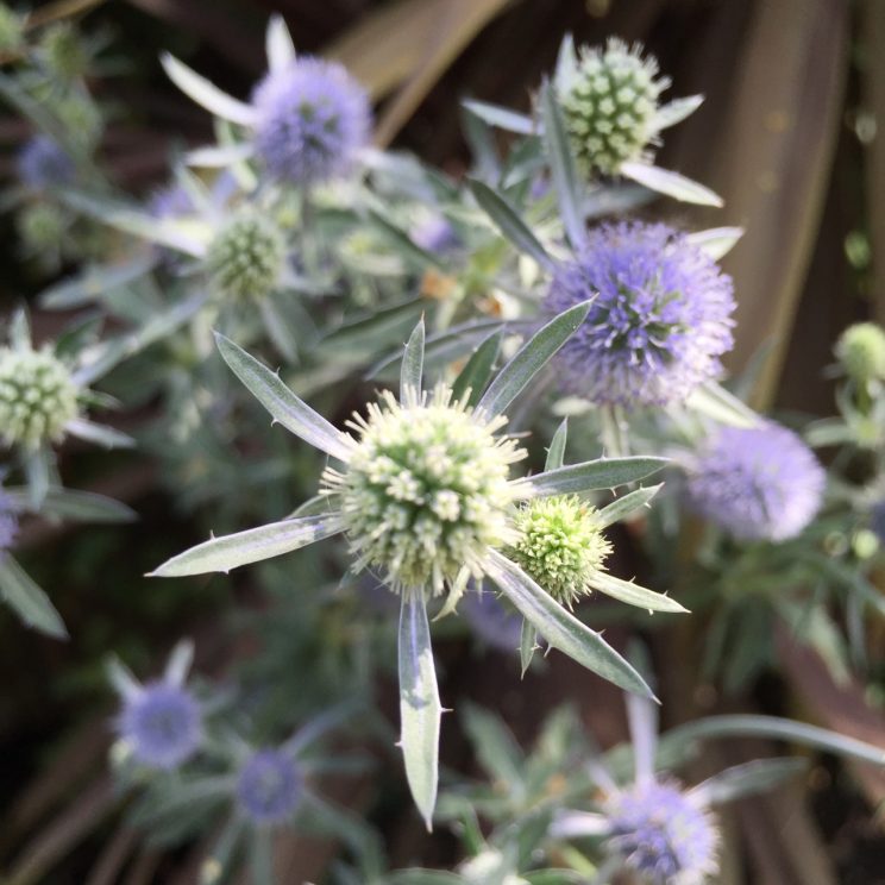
[request] From where this photo was taken, how far away is the thistle-like flower at [430, 515]?
A. 5.9 cm
B. 11.4 cm
[reply] B
[request] Along the viewing direction, how far away is the narrow pointed leaf at [419, 703]?
A. 5.8 cm
B. 11.2 cm
[reply] B
[request] What's the range from the camera to the out-of-focus purple flower at [642, 315]?
A. 13.0 cm
B. 8.5 cm
[reply] A
